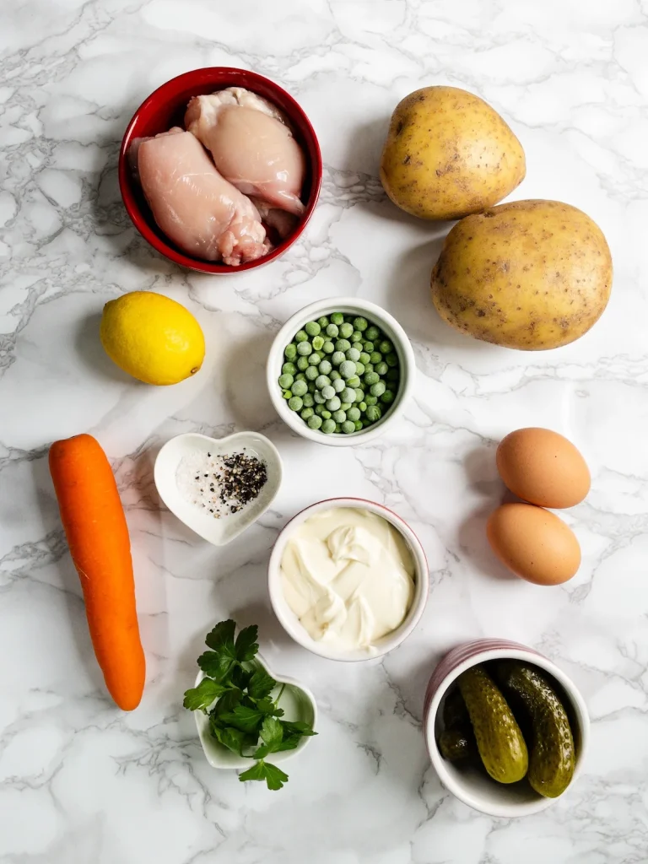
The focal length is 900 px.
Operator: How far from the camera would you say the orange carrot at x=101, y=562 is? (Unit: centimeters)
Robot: 54.9 cm
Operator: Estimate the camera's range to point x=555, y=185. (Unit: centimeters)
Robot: 57.9 cm
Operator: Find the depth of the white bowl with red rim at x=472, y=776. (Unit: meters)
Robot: 0.533 m
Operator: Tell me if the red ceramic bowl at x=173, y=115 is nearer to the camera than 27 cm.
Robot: no
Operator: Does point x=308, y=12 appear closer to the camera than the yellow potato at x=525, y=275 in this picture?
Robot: no
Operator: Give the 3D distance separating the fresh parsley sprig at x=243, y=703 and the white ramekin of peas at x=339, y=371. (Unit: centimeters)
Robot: 20.3 cm
